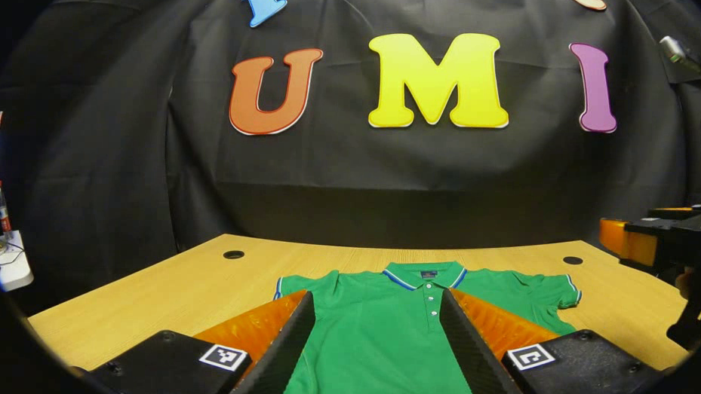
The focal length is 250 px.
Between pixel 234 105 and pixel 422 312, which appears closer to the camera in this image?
pixel 422 312

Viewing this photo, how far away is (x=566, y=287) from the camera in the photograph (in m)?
0.280

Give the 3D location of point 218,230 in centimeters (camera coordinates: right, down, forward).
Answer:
(-42.7, 12.8, 69.1)

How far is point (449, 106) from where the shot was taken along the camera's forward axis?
50.1 cm

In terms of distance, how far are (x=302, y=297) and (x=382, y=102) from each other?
53.1cm

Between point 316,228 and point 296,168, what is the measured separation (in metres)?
0.182

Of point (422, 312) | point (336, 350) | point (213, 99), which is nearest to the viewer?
point (336, 350)

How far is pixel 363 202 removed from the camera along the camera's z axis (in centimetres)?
57.9

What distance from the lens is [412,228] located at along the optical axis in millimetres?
573

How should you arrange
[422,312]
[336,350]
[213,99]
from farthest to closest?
[213,99] > [422,312] > [336,350]

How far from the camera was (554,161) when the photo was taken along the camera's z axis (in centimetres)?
43.9

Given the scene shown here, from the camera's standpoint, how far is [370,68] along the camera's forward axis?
536 mm

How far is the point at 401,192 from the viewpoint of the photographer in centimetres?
55.5

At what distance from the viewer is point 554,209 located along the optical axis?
460 millimetres

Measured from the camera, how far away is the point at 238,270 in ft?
1.552

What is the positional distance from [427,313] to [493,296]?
0.120 meters

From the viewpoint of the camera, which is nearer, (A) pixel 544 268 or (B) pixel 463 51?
(A) pixel 544 268

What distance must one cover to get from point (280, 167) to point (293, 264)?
0.910 ft

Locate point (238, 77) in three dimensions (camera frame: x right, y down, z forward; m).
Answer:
(-0.369, -0.411, 0.613)

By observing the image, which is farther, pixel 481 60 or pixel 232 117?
pixel 232 117

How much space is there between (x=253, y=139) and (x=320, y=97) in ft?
0.736

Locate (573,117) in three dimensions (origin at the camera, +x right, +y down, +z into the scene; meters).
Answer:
(0.580, -0.233, 0.397)

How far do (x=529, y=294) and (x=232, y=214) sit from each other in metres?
0.763
